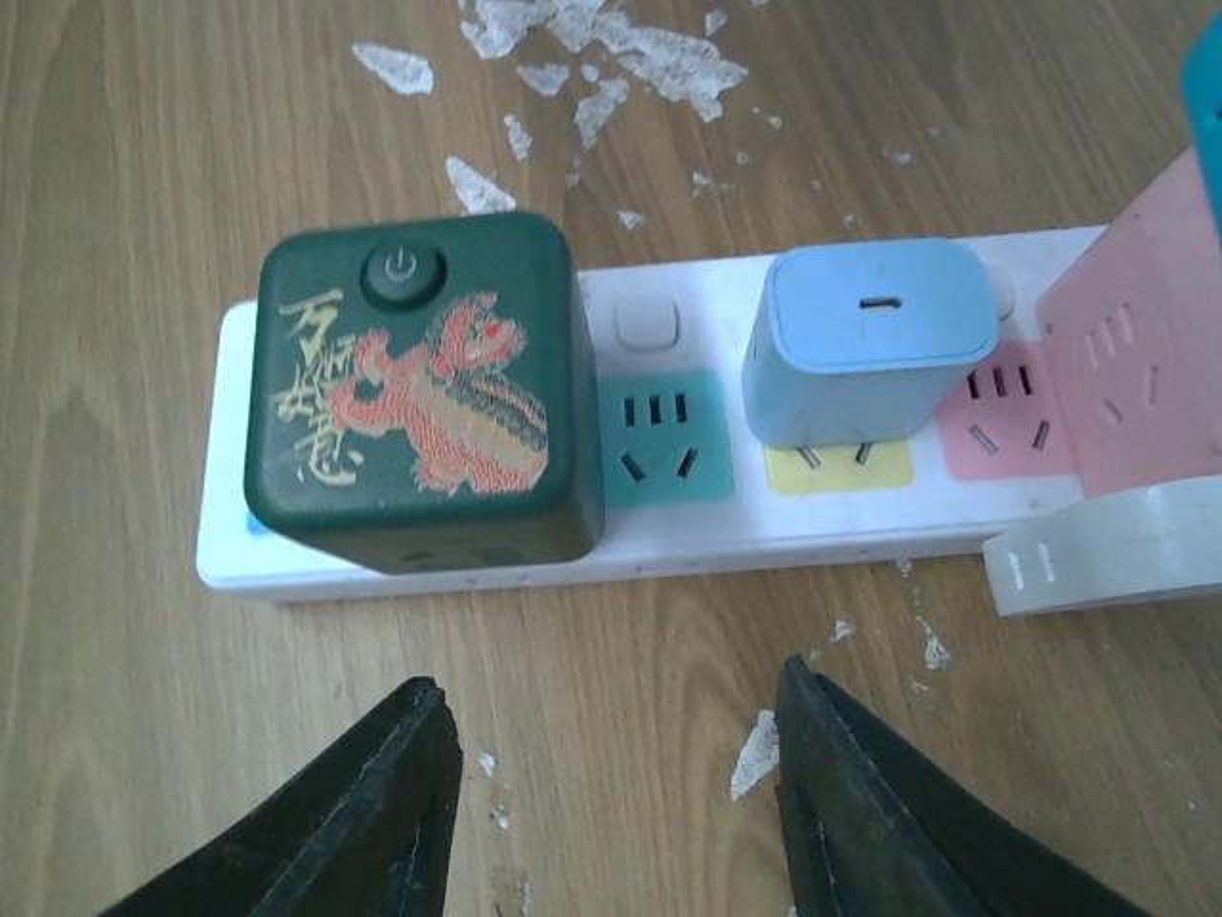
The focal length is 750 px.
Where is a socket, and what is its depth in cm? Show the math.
Pixel: (1003, 430)
Endpoints: (938, 429), (1057, 402)
Size in the image = √((1057 − 938)² + (429 − 402)²) = 122 px
Physical size ≈ 2.9 cm
Distance = focal length × physical size / size in the image = 750 × 2.9 / 122 = 17.8 cm
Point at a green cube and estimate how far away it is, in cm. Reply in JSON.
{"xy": [422, 438], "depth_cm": 12.1}
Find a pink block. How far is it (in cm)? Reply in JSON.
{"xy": [1131, 319], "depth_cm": 14.7}
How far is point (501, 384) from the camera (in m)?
0.122
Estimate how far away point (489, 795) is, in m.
0.186
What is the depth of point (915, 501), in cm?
17.1
